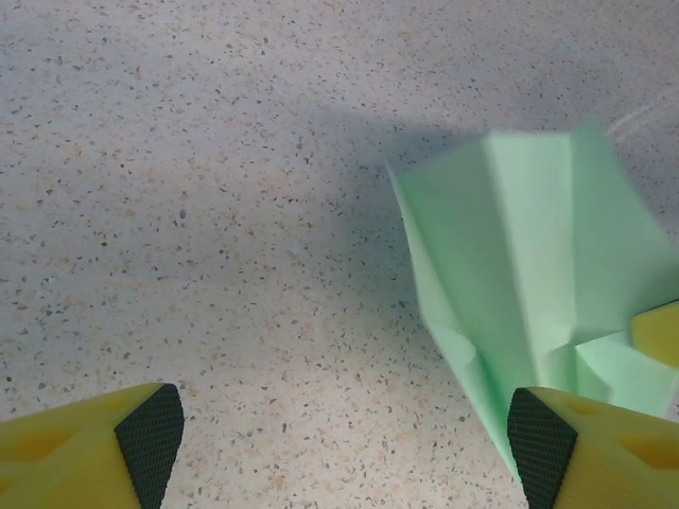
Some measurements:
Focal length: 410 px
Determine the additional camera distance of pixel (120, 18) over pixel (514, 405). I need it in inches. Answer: I'd say 6.3 inches.
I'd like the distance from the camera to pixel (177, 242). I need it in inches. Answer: 8.6 inches.
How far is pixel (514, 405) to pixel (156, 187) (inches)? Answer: About 8.1 inches, straight-line.
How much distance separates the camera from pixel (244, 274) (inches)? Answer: Approximately 8.9 inches.
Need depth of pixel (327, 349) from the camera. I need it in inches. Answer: The depth is 8.9 inches.
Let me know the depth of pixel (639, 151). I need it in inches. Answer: 15.1 inches or so.
